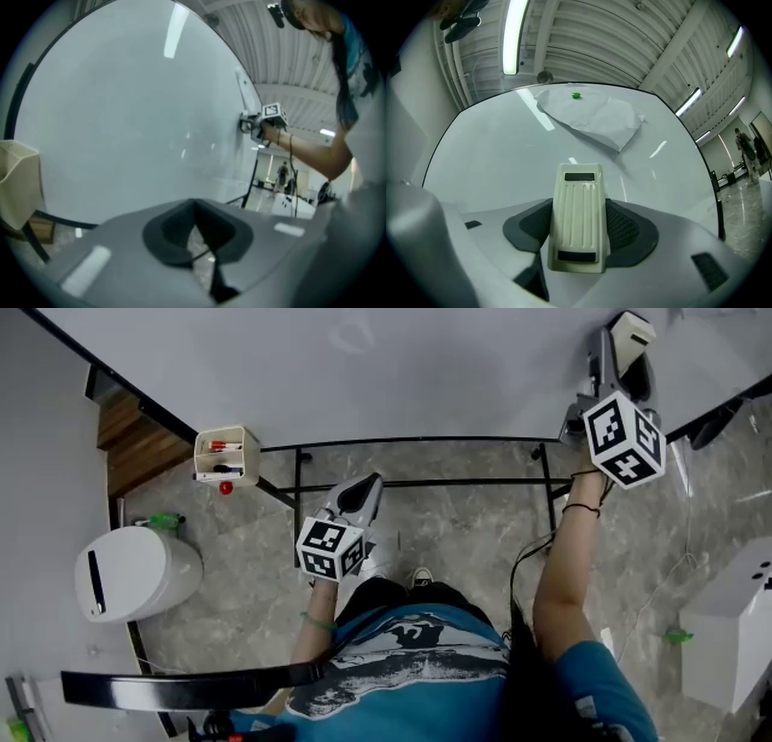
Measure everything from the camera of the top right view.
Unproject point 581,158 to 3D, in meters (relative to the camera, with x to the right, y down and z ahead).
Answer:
(0.004, 0.007, 0.152)

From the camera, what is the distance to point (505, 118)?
0.681ft

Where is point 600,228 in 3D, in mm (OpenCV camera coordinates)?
(20, 71, 70)

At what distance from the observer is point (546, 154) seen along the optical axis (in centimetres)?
15.2

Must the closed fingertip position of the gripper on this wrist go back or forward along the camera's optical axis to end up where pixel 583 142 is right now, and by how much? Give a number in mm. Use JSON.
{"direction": "forward", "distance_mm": 62}

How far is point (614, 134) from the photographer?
0.16m

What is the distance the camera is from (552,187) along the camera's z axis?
125mm

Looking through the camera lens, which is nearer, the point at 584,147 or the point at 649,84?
the point at 584,147

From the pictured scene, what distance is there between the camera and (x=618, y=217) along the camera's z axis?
63mm

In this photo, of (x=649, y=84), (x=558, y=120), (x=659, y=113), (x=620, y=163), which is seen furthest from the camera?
(x=649, y=84)

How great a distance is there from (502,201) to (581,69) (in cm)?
167.3

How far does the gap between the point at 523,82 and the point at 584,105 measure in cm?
155.0

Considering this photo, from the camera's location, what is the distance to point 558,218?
0.252ft

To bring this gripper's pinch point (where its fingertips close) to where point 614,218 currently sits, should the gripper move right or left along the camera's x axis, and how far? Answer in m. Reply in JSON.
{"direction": "right", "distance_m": 0.038}

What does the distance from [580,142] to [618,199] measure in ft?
0.37

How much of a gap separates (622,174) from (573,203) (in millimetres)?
94

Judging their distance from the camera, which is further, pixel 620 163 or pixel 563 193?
pixel 620 163

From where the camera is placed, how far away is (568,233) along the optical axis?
6.7 centimetres

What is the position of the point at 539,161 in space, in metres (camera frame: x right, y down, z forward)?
(-0.066, 0.014, 0.145)

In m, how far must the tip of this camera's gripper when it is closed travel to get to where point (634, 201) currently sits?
0.09

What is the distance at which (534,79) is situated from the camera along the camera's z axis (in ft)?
3.18

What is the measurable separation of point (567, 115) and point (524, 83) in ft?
5.13

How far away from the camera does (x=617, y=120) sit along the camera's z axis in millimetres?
193

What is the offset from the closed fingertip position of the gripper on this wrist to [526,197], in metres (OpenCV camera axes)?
(-0.070, 0.011, 0.008)

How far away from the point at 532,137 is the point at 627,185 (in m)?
0.19

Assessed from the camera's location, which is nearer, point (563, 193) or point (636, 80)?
point (563, 193)

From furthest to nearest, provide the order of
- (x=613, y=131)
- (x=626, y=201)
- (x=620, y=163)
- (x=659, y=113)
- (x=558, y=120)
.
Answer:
1. (x=659, y=113)
2. (x=558, y=120)
3. (x=613, y=131)
4. (x=620, y=163)
5. (x=626, y=201)
